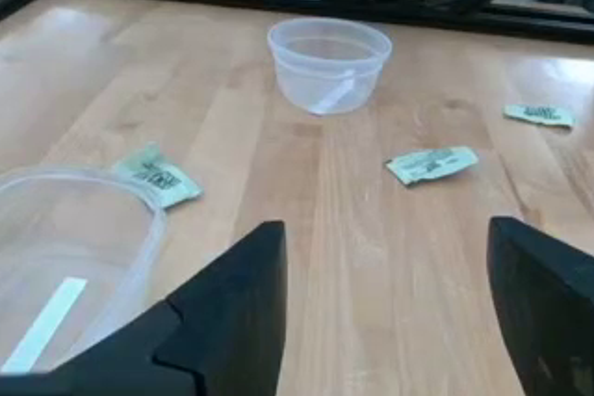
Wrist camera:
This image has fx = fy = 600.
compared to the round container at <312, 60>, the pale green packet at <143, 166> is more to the left in this shot.
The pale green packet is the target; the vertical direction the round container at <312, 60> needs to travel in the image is down.
